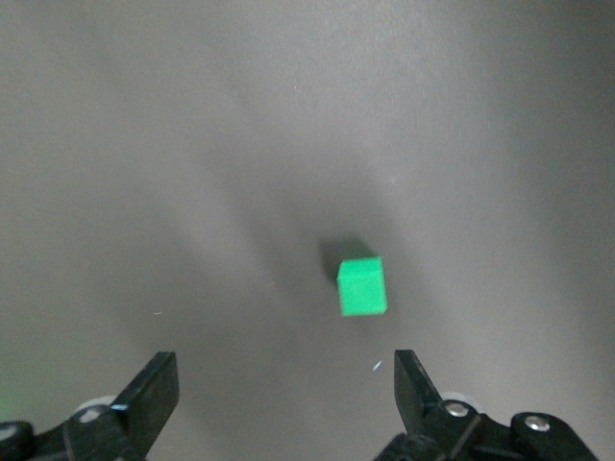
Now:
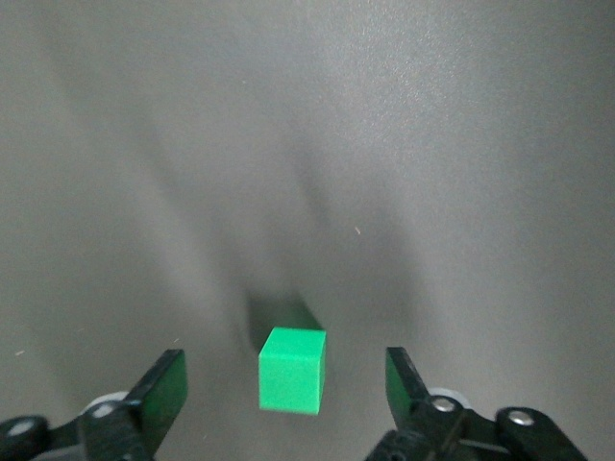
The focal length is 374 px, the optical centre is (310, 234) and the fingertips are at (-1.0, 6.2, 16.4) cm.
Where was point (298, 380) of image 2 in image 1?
[367, 291]
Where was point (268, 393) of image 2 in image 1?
[346, 303]
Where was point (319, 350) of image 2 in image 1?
[379, 269]
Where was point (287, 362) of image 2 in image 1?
[358, 279]
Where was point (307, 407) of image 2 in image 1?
[377, 308]
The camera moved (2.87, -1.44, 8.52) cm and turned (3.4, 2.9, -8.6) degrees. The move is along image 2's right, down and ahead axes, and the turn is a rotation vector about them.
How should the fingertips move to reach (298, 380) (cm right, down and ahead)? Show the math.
Same point in image 1: (367, 291)
Lens distortion: small
With the camera's turn undone = (367, 291) rotated by (-3.4, -2.9, 8.6) degrees = (338, 320)
Disparity in y = 320 - 380 = -60 px
Pixels from centre = 320 - 234 = 86 px
Depth = (focal length × move down - pixels from centre × move ahead) / disparity = (374 × (-1.44) - 86 × 8.52) / (-60) = (-538.56 - 732.72) / (-60) = -1271.28 / (-60) = 21.2 cm
Right of the camera = (x - centre x) × depth / focal length = (298 - 310) × 21.2 / 374 = -0.7 cm
Down from the camera = (y - centre y) × depth / focal length = (380 - 234) × 21.2 / 374 = 8.3 cm
Offset = (right, down, depth) - fingertips = (-0.7, 8.3, 21.2) - (-1.0, 6.2, 16.4) = (0.3, 2.1, 4.8) cm
Is that point where the fingertips would close? no
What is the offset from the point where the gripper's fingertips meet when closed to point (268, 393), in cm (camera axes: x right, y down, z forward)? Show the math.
Same point in image 1: (346, 303)
Lens distortion: small
With the camera's turn undone = (346, 303) rotated by (-3.4, -2.9, 8.6) degrees = (315, 329)
Disparity in y = 329 - 393 = -64 px
Pixels from centre = 329 - 234 = 95 px
Depth = (focal length × move down - pixels from centre × move ahead) / disparity = (374 × (-1.44) - 95 × 8.52) / (-64) = (-538.56 - 809.4) / (-64) = -1347.96 / (-64) = 21.1 cm
Right of the camera = (x - centre x) × depth / focal length = (268 - 310) × 21.1 / 374 = -2.4 cm
Down from the camera = (y - centre y) × depth / focal length = (393 - 234) × 21.1 / 374 = 9.0 cm
Offset = (right, down, depth) - fingertips = (-2.4, 9.0, 21.1) - (-1.0, 6.2, 16.4) = (-1.4, 2.8, 4.7) cm
Is that point where the fingertips would close? no
